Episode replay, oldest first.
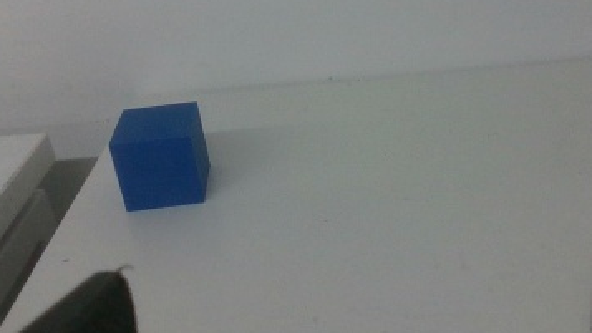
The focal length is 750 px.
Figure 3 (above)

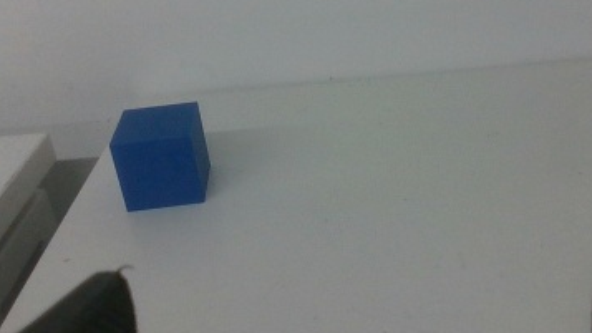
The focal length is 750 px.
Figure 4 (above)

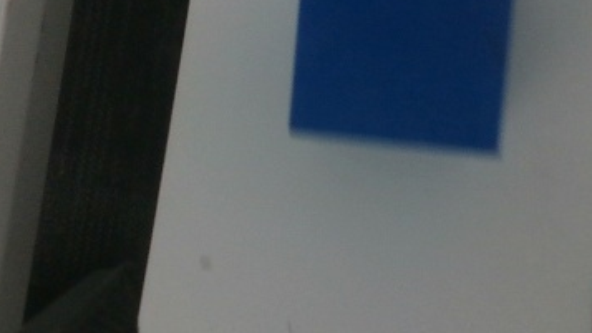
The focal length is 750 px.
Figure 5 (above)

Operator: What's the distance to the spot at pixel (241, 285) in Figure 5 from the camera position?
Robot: 23.6 cm
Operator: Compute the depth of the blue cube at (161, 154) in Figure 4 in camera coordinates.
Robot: 47.3 cm
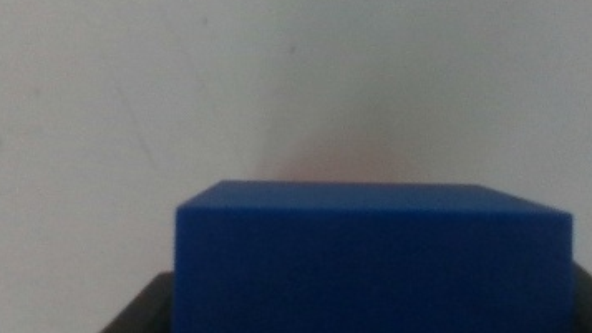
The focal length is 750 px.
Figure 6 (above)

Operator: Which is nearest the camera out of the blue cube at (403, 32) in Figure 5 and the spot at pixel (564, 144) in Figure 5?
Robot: the blue cube at (403, 32) in Figure 5
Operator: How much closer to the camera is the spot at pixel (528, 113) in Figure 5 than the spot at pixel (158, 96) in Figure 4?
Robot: 43.5 cm
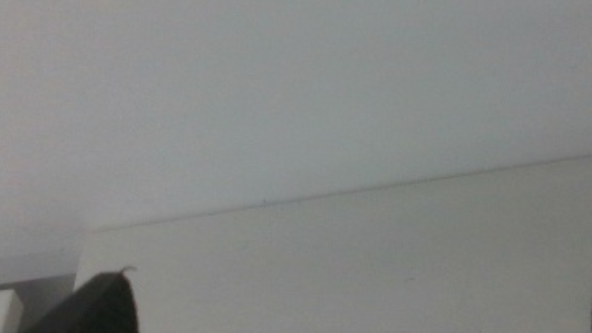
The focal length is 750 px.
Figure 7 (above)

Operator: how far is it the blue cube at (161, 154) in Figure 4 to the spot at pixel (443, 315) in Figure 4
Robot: 20.2 cm
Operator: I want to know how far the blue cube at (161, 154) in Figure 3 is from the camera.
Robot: 47.3 cm
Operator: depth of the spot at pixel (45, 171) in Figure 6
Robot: 24.6 cm
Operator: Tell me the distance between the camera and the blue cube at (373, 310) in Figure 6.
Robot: 10.8 cm
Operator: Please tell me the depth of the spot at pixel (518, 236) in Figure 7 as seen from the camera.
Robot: 65.0 cm
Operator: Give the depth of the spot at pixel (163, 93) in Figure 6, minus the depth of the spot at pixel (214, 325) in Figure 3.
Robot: -14.8 cm
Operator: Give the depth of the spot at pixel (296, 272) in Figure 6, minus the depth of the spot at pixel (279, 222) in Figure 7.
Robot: -59.9 cm
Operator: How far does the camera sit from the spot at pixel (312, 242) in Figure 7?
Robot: 68.2 cm
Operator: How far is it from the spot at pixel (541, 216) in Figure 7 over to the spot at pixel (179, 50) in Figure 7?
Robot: 34.6 cm
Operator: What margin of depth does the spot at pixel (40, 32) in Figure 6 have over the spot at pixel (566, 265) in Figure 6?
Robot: 13.5 cm
